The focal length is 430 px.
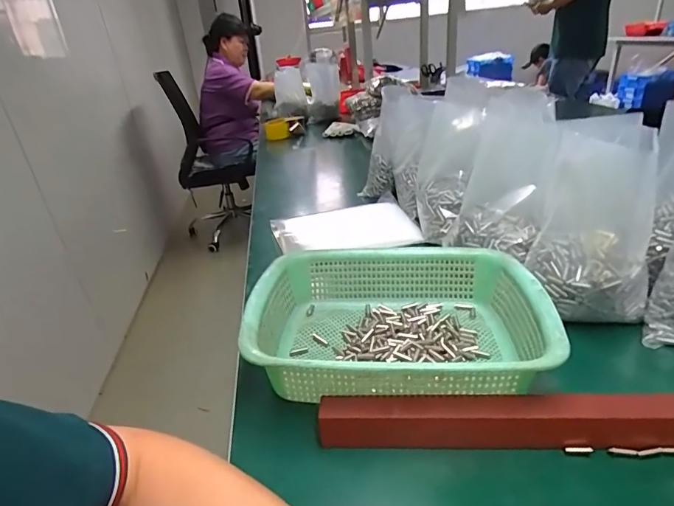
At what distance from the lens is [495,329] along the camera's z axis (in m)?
0.502

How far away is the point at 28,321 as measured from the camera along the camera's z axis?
1519mm

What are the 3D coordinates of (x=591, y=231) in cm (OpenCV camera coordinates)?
(31.3, -2.7, 52.5)

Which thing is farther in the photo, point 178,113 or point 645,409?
point 178,113

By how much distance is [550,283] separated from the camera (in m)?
0.491

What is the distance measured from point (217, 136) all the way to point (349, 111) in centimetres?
91.5

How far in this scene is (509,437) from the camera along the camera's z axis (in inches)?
14.24

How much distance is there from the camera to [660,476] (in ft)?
1.098

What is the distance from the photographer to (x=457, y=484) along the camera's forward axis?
1.106 feet

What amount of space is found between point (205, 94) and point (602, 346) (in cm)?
212.8

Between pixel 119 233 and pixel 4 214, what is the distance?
3.948 feet

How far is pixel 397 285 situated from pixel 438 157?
0.263 m

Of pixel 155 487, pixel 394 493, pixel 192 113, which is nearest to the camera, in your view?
pixel 155 487

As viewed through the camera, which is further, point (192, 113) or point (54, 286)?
point (192, 113)

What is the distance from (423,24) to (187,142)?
1.264 meters

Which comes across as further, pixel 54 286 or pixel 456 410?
pixel 54 286

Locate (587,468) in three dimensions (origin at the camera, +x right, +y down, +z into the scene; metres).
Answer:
(0.204, 0.175, 0.347)

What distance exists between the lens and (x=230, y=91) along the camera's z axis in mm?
2166

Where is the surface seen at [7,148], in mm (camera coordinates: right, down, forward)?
(-907, -287, 1170)

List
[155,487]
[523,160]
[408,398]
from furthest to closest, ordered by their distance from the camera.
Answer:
[523,160], [408,398], [155,487]

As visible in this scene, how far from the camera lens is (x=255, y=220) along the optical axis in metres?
0.860

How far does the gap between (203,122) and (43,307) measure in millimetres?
1230

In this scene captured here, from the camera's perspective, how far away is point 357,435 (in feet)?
1.211
